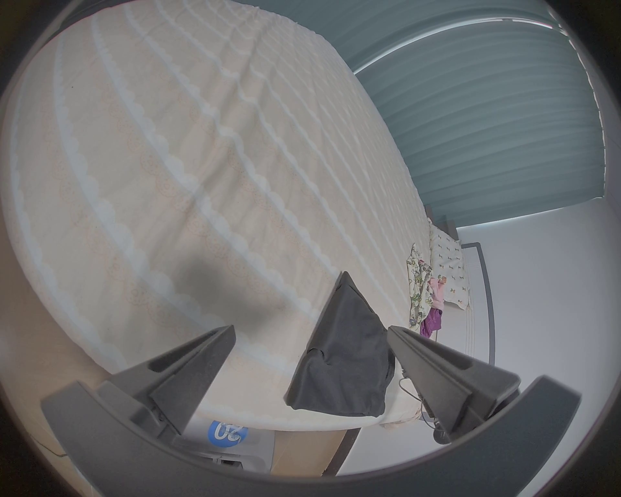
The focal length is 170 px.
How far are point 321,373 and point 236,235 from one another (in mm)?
199

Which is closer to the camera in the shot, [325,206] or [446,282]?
[325,206]

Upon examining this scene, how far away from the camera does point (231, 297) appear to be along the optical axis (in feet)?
0.49

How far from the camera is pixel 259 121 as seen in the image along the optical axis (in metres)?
0.20

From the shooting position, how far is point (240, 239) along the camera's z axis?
0.17 metres

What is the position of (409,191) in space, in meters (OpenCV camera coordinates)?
(0.606, -0.349, 0.898)

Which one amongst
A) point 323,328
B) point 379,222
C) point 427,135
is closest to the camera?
point 323,328

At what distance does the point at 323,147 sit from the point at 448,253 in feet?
4.61

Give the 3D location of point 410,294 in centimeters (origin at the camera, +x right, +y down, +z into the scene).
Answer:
(38.4, 17.5, 57.2)

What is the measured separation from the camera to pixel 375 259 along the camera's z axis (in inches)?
15.03

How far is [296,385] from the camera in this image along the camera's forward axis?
0.552ft

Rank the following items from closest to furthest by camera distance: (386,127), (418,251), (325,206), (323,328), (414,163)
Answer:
(323,328) → (325,206) → (418,251) → (386,127) → (414,163)

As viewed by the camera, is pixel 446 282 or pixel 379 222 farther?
pixel 446 282

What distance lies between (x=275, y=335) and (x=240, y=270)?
3.27 inches

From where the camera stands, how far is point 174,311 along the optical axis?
4.36 inches

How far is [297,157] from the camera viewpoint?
0.24 m

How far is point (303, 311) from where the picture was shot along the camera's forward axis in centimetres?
21.0

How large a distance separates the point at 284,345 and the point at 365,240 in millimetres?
266

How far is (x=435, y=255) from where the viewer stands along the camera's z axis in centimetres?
107.1

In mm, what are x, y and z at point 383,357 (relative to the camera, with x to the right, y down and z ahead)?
(162, 238, 310)

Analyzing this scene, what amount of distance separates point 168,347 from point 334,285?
0.23 m

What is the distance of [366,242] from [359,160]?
0.759ft

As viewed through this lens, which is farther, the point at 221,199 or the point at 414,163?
the point at 414,163
